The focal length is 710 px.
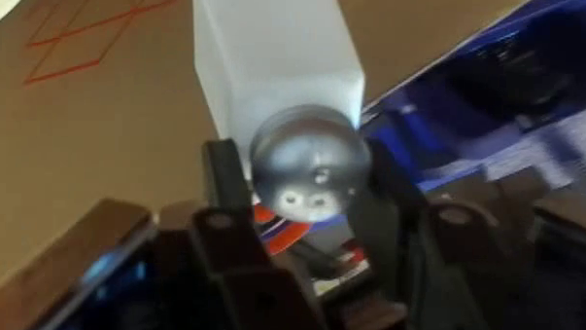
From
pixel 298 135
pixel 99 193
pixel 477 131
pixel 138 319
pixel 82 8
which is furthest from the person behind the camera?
pixel 477 131

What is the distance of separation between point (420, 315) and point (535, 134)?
0.318 meters

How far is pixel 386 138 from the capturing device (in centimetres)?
46.0

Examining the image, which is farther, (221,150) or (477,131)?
(477,131)

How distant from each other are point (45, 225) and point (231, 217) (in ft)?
0.718

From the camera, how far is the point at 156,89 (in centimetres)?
30.9

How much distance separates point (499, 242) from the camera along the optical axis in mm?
123

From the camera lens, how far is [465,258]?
0.383 ft

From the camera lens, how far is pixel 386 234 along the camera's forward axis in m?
0.139

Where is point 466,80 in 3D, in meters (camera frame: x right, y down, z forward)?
(0.102, -0.052, 0.448)

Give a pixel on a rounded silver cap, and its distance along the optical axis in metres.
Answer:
(307, 161), 0.150 metres

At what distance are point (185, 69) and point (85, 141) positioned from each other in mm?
62

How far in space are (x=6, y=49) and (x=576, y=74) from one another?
320 millimetres

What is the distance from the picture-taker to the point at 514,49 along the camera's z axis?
1.499 feet

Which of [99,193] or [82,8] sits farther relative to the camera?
[82,8]

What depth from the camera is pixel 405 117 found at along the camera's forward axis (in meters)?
0.450

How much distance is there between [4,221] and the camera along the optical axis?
33.5cm

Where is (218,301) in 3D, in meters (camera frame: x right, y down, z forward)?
(-0.011, 0.019, 0.103)
